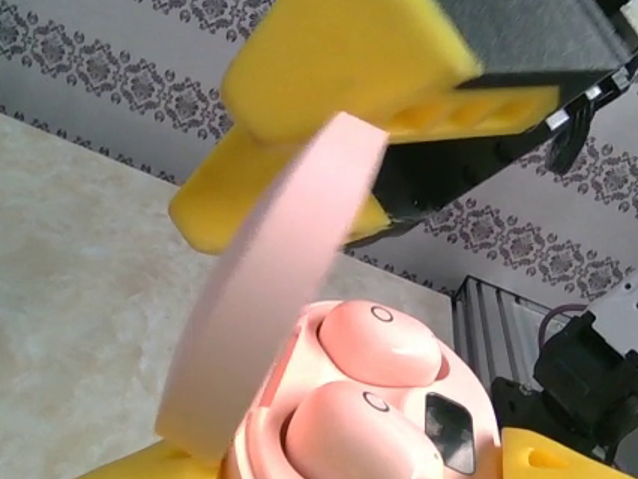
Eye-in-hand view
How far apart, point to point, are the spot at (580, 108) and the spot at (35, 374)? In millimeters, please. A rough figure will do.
~407 millimeters
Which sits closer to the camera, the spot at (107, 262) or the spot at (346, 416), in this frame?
The spot at (346, 416)
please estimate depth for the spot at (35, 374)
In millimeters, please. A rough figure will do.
~428 millimeters
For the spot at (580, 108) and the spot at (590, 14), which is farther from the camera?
The spot at (580, 108)
